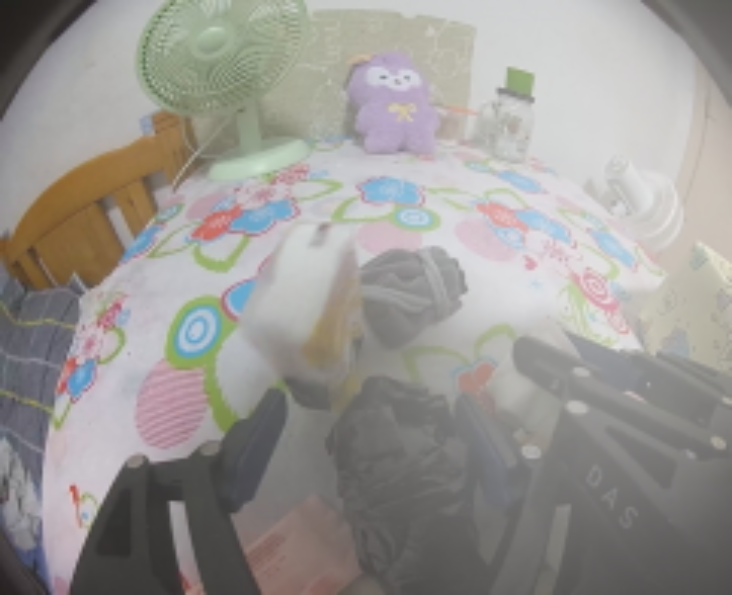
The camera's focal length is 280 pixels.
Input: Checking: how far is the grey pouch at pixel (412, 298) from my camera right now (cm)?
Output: 13.6
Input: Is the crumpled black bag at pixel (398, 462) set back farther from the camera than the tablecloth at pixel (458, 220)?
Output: No.
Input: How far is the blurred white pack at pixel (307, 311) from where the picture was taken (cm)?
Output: 7.2
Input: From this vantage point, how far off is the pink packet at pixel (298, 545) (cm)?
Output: 8.3
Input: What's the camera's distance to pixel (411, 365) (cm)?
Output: 14.6
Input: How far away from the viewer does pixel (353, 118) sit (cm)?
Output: 44.2
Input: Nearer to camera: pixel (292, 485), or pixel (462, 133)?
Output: pixel (292, 485)
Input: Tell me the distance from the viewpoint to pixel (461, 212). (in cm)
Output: 25.6
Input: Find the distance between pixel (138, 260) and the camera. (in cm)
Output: 21.8
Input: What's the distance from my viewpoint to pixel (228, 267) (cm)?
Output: 20.1
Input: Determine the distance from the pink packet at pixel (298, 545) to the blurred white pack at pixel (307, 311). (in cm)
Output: 9.4
